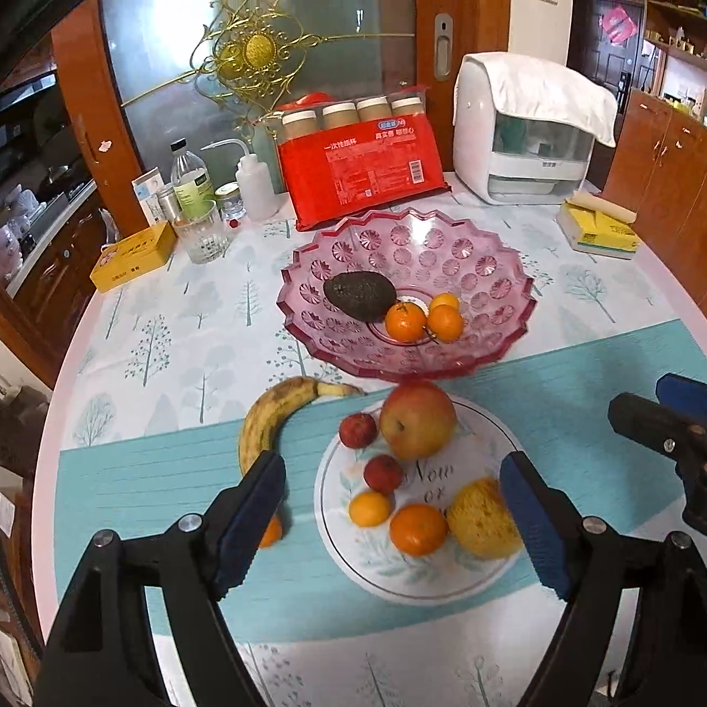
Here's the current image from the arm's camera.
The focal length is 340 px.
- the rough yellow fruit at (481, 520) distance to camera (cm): 22
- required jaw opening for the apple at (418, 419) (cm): 7
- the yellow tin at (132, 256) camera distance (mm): 458
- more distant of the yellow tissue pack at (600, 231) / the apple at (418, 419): yellow tissue pack
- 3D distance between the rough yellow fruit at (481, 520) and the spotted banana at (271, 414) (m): 0.21
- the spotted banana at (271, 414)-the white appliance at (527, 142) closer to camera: spotted banana
